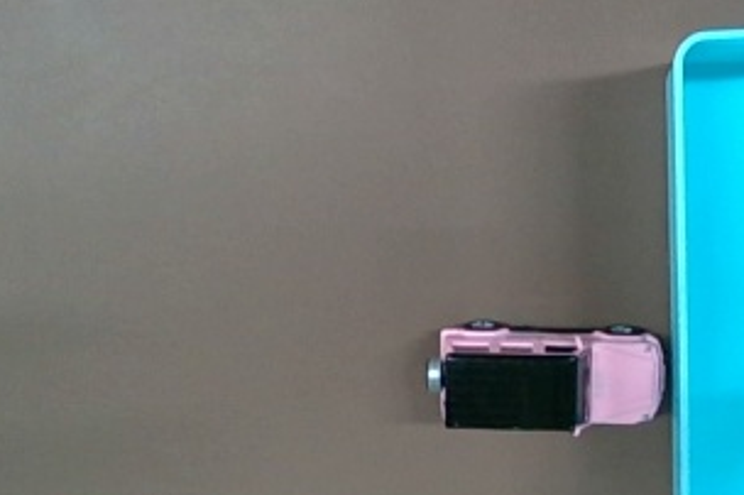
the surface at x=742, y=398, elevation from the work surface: 0 centimeters
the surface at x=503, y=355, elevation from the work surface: 5 centimeters
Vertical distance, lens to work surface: 54 centimeters
